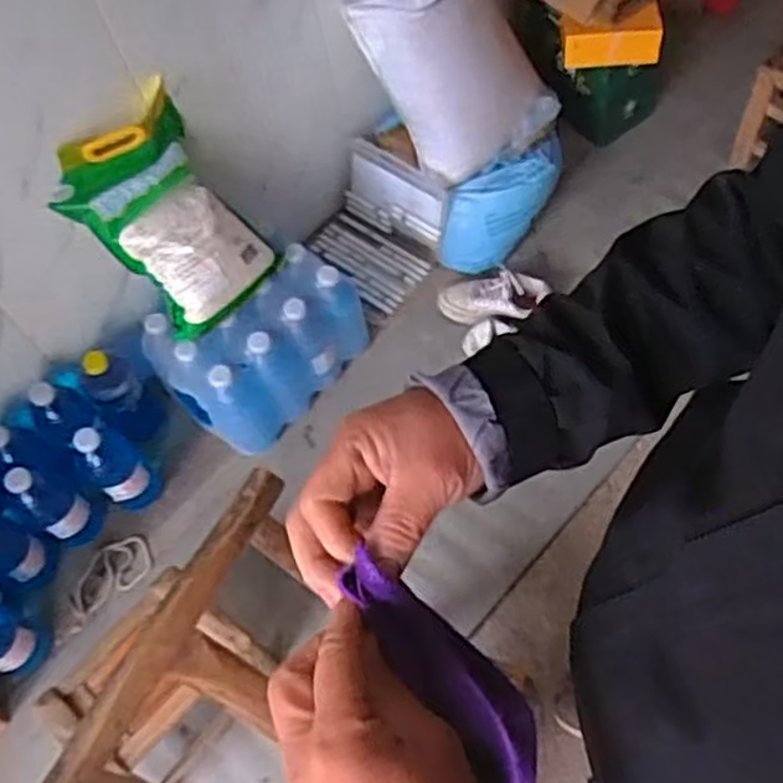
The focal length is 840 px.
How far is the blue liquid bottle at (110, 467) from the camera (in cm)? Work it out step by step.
Edge pixels: (80, 427), (148, 504)
Real size: about 19.9 cm
Size in the image = sqrt((148 - 80)^2 + (504 - 427)^2) = 103 px
Distance = focal length * real size / size in the image = 840 * 19.9 / 103 = 162.3 cm
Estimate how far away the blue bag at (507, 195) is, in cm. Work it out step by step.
Edge pixels: (554, 132), (445, 268)
Real size: about 39.7 cm
Size in the image = sqrt((554 - 445)^2 + (268 - 132)^2) = 174 px
Distance = focal length * real size / size in the image = 840 * 39.7 / 174 = 191.7 cm
